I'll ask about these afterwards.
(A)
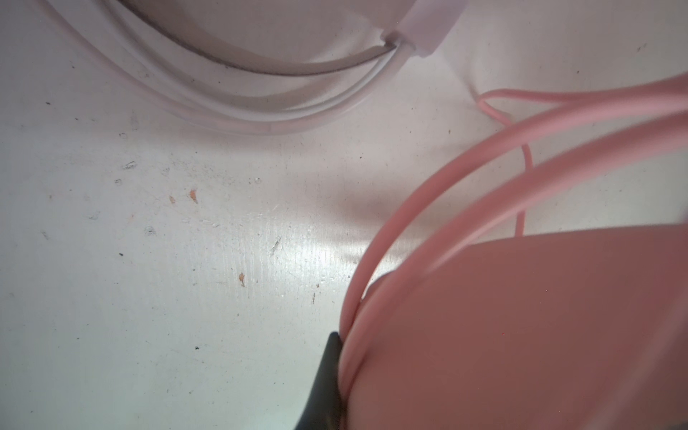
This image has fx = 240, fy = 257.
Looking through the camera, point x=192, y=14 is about 12.2 centimetres away.
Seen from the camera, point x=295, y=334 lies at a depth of 20.3 centimetres.
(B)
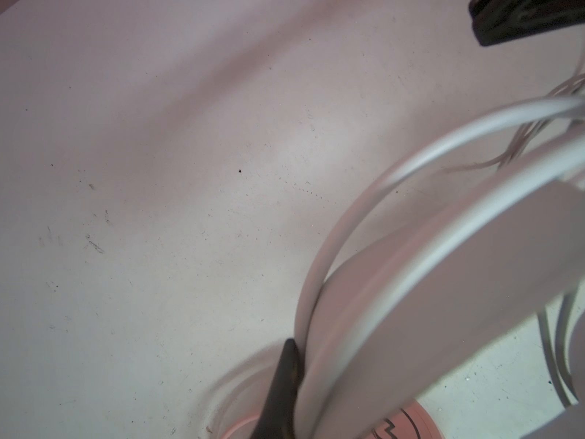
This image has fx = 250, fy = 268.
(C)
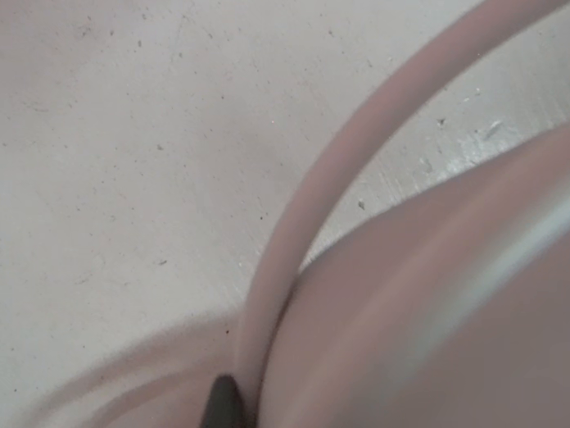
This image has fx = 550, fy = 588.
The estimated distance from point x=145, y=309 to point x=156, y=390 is 3.5 centimetres.
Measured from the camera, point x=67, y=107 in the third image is 17.0 centimetres away.
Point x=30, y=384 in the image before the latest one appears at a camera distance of 25.5 centimetres.
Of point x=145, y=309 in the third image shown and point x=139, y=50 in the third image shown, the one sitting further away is point x=145, y=309 in the third image shown.
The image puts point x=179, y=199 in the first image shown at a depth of 15.0 centimetres.
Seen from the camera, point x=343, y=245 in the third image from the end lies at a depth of 18.4 centimetres.
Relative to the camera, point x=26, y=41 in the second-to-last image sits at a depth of 23.4 centimetres.
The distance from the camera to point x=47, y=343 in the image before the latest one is 25.1 centimetres.
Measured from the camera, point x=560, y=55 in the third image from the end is 17.0 centimetres away.
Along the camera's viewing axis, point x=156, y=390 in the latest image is 22.3 centimetres out.
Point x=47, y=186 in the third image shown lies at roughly 18.3 centimetres from the camera.
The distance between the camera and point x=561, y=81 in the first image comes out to 17.7 centimetres.
